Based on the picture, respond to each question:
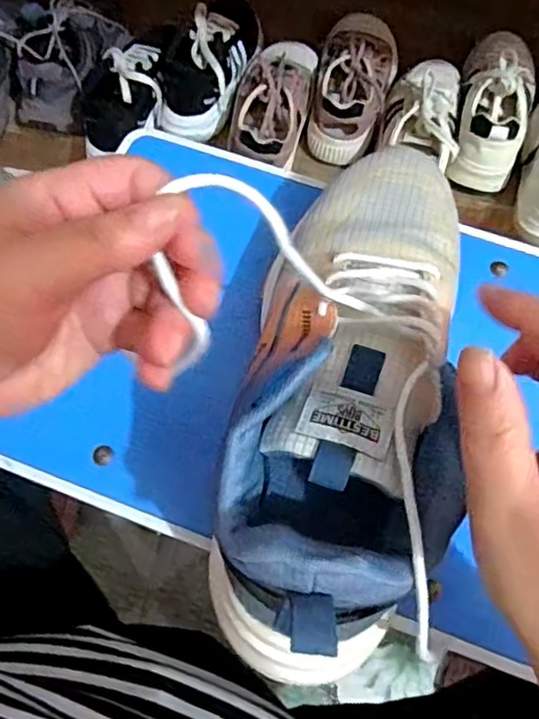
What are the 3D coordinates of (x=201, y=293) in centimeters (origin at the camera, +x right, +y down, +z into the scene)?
(-2.2, -2.2, 19.6)

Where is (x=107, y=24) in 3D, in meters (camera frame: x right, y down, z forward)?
(-0.220, -0.454, 0.794)

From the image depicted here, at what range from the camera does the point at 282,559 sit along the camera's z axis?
21.0 centimetres

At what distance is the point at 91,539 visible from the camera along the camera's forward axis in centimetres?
76.9

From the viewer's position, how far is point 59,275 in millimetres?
186

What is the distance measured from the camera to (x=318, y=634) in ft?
0.66

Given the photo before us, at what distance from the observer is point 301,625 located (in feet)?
0.66

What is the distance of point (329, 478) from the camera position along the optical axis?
0.25m

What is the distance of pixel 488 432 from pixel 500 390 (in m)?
0.01

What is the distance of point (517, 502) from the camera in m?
0.19

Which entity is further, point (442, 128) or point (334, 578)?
point (442, 128)

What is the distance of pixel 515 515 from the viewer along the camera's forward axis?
0.621 ft

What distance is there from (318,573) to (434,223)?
0.642 ft

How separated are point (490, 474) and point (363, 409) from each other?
0.08 m

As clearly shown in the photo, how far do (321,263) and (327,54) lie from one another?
61.9 centimetres

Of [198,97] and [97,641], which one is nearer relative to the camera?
[97,641]

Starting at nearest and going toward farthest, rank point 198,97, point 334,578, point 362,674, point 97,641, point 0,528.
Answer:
point 334,578 < point 97,641 < point 0,528 < point 362,674 < point 198,97

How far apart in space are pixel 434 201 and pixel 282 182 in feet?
0.37

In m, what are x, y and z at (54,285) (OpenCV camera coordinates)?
(-0.067, -0.023, 0.186)

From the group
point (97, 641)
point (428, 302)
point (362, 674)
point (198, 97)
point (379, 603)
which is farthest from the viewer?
point (198, 97)

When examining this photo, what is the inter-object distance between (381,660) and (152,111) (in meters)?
0.72

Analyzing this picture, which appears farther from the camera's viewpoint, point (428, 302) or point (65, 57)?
point (65, 57)

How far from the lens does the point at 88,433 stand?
33.3cm
